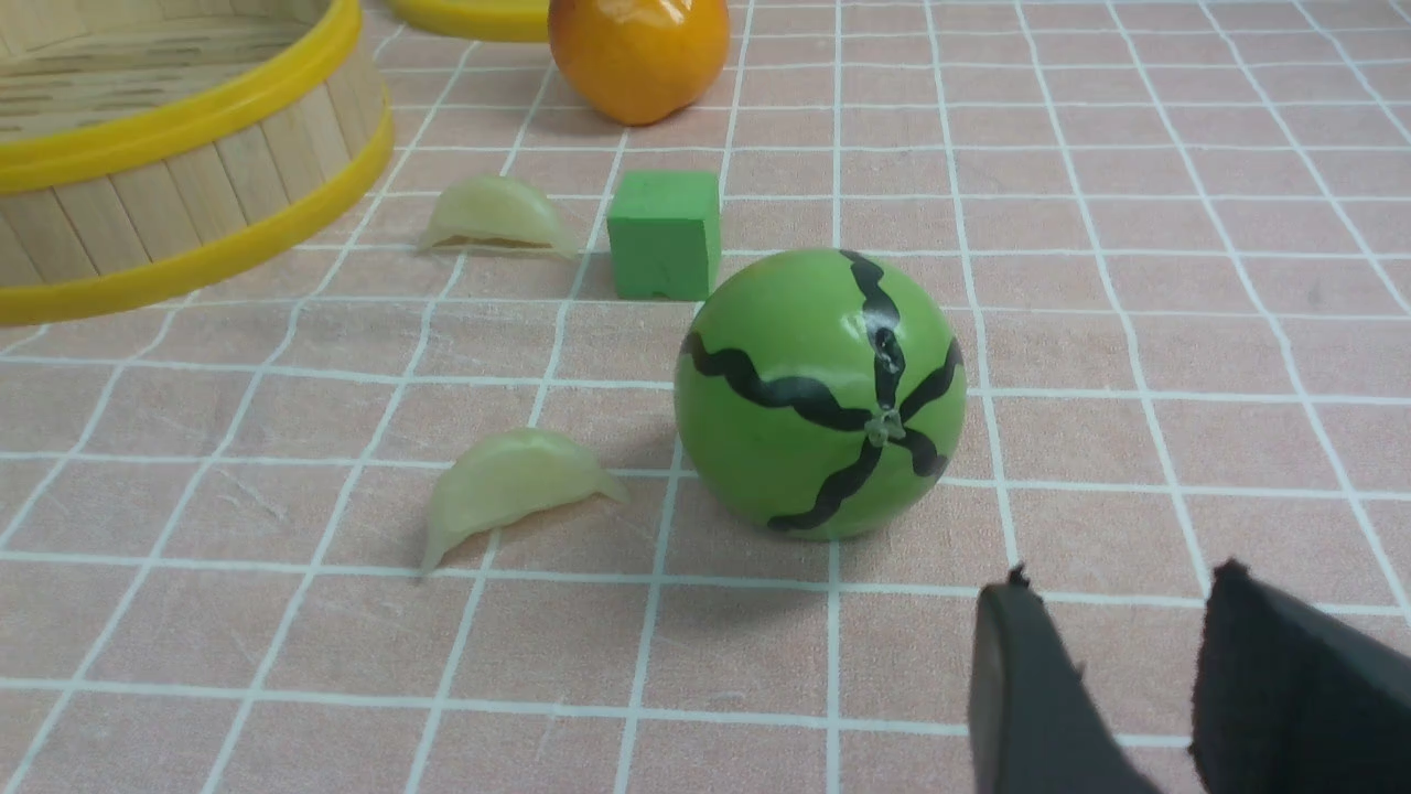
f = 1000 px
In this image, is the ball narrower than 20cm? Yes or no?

Yes.

